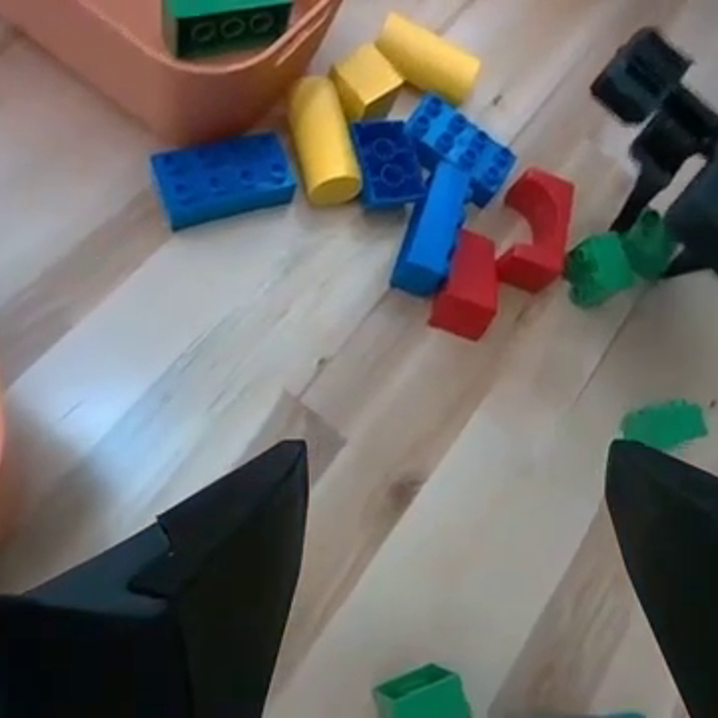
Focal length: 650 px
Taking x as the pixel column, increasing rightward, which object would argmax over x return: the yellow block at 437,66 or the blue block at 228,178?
The yellow block.
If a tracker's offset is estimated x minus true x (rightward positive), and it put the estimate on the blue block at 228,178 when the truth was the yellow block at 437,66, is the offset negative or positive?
Negative.
